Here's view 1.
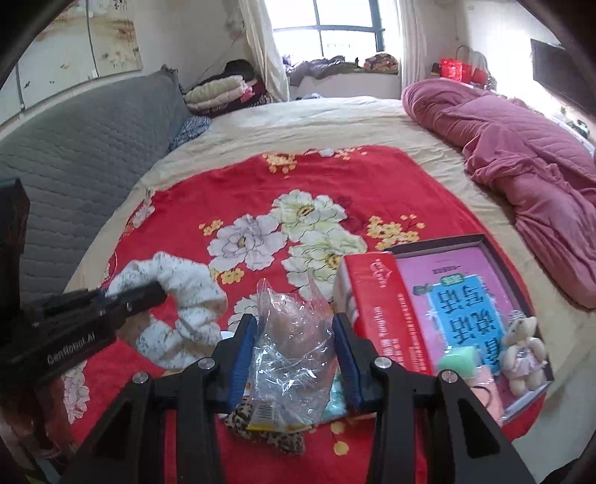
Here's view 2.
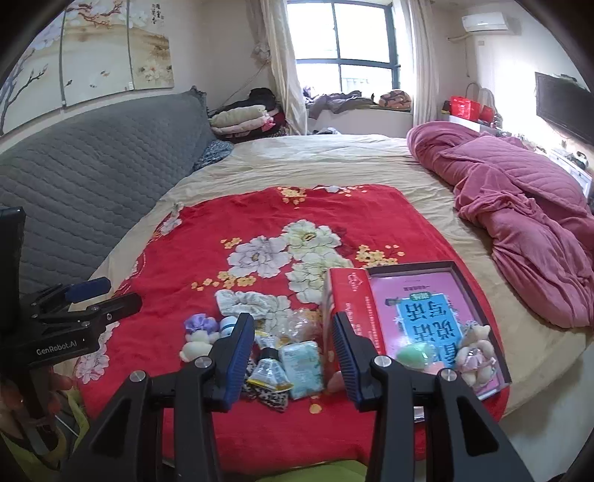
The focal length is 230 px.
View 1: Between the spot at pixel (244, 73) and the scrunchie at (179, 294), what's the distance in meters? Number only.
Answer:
2.559
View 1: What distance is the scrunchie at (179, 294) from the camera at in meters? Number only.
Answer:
0.151
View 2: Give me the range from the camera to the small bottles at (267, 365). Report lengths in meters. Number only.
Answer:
0.294
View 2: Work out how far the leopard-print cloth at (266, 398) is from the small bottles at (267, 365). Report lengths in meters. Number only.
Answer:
0.050
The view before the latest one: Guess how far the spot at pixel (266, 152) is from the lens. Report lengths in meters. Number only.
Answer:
0.738
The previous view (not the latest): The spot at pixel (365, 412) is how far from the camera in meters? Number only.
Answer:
0.066
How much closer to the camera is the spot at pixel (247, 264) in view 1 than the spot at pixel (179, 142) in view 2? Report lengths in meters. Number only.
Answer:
0.786
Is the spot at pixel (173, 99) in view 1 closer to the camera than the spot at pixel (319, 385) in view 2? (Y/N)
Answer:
N.
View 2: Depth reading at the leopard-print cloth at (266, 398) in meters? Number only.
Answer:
0.270
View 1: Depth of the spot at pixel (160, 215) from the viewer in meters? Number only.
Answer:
0.552
